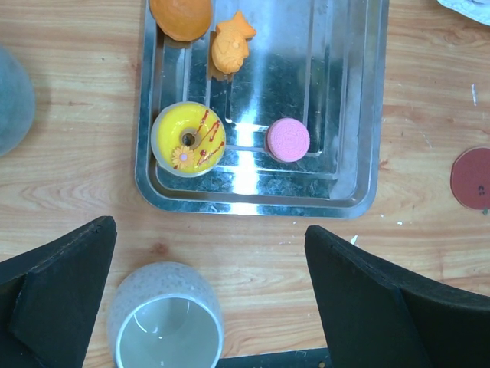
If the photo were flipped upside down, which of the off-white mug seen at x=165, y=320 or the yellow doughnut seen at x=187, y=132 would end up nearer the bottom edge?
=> the yellow doughnut
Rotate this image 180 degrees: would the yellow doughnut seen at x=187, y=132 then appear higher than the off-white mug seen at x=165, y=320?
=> no
